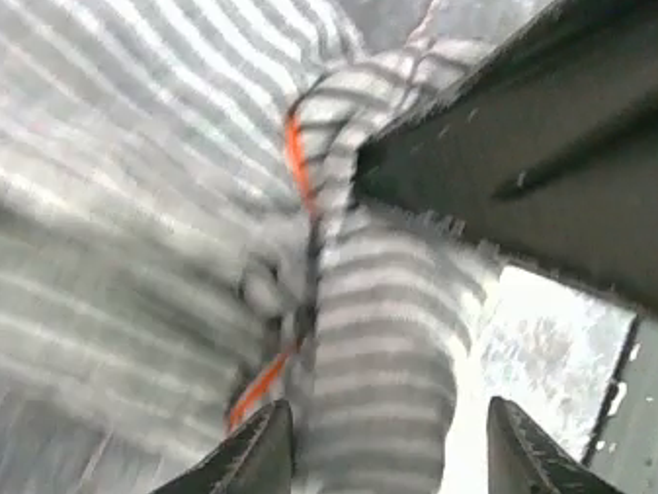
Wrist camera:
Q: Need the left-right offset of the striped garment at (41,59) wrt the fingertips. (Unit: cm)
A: 5.8 left
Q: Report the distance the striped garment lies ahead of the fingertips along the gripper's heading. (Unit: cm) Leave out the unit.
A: 3.5
